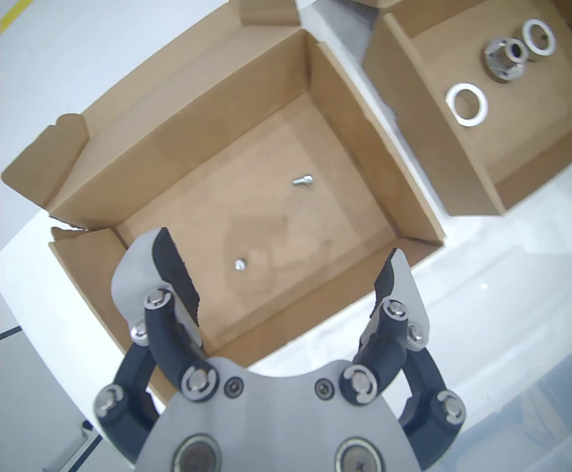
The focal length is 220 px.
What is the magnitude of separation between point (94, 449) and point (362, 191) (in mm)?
900

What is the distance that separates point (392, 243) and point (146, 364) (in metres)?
0.252

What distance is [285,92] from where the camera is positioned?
8.98 inches

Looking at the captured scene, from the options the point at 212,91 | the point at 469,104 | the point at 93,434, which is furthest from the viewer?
the point at 93,434

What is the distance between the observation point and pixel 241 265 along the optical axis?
256mm

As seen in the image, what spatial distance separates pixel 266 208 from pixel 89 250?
0.200 m

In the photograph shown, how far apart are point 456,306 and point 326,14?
1.278 feet

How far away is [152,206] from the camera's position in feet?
0.852

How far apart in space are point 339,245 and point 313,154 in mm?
111

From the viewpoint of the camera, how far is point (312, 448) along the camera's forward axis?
4.8cm

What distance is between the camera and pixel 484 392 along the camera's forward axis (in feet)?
0.892

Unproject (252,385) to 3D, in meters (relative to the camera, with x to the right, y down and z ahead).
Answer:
(-0.007, 0.041, 0.059)

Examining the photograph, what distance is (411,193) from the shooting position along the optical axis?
18.7 centimetres

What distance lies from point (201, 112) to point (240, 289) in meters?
0.196

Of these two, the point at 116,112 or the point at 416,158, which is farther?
the point at 116,112

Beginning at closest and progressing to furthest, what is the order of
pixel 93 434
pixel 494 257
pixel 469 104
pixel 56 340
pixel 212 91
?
pixel 212 91
pixel 469 104
pixel 494 257
pixel 56 340
pixel 93 434

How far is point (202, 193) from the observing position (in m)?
0.257

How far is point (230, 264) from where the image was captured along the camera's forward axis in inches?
10.31

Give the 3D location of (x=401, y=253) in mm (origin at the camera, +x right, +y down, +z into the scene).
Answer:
(63, 8, 109)

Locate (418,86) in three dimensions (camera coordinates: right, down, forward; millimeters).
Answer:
(127, -138, 184)

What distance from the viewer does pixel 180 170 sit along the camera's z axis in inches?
9.66

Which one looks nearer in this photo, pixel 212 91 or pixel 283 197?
pixel 212 91
